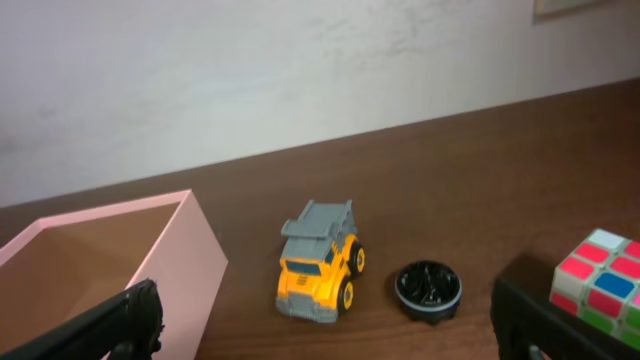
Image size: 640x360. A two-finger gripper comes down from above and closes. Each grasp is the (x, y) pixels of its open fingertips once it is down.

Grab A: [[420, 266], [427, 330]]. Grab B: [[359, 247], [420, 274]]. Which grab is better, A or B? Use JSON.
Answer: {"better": "A", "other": "finger_hits_object"}

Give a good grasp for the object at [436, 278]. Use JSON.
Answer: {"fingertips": [[383, 295], [476, 296]]}

